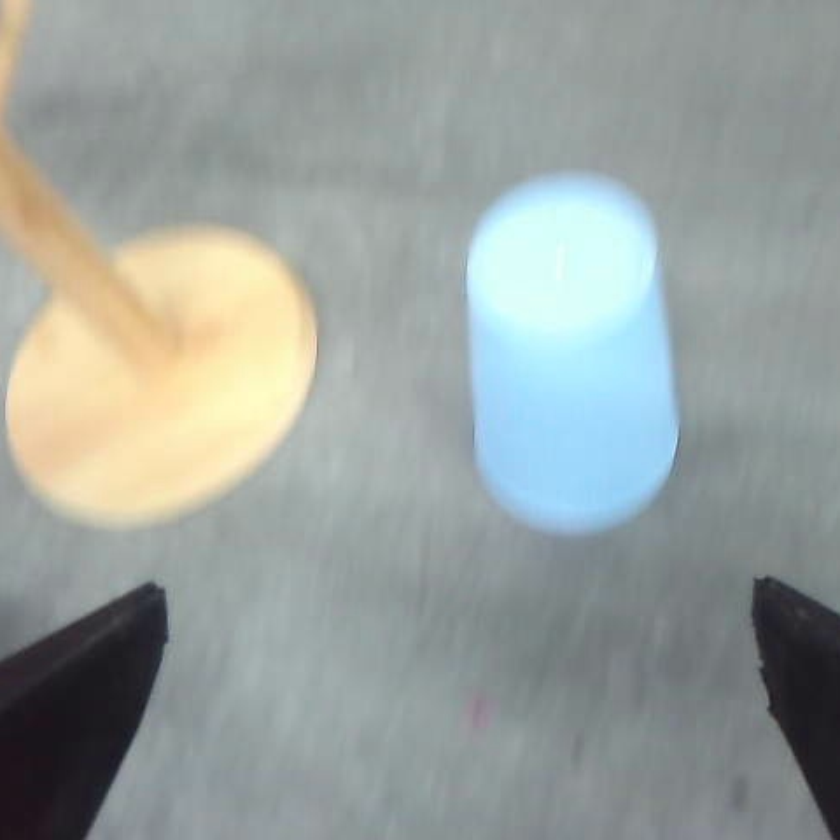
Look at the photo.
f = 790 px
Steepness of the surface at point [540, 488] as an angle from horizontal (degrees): 82
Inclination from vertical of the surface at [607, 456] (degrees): 8
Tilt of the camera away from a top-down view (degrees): 31
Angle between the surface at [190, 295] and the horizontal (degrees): 3
